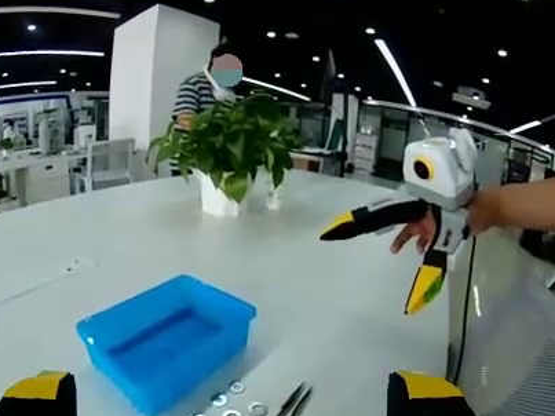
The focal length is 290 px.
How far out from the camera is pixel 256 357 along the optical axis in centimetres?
30.1

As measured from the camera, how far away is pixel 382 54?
412.6 centimetres

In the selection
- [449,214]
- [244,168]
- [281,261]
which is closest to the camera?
[449,214]

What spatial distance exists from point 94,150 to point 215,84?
1302mm

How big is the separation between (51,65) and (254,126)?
5.974m

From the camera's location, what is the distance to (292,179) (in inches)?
61.16

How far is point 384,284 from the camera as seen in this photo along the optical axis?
1.684 ft

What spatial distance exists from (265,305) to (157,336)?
0.542 ft

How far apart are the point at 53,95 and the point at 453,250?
6753 millimetres

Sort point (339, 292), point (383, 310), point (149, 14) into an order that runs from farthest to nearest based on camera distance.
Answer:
point (149, 14) > point (339, 292) > point (383, 310)

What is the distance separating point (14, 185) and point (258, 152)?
124.66 inches

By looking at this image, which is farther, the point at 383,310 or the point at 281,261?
the point at 281,261

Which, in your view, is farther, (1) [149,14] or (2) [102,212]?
(1) [149,14]

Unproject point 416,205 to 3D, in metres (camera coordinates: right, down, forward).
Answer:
(0.161, -0.007, 0.309)

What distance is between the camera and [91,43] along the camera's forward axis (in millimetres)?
3567

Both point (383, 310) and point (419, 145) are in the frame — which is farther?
point (383, 310)

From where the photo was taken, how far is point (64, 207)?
2.468ft

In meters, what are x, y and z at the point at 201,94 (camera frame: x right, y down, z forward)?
(-0.416, -0.675, 1.572)

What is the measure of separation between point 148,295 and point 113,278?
6.04 inches

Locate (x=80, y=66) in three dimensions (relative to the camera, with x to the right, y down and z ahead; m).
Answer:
(-3.677, -2.985, 4.297)

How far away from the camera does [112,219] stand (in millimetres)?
683

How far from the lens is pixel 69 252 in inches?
18.49

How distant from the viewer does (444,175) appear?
26.1 cm
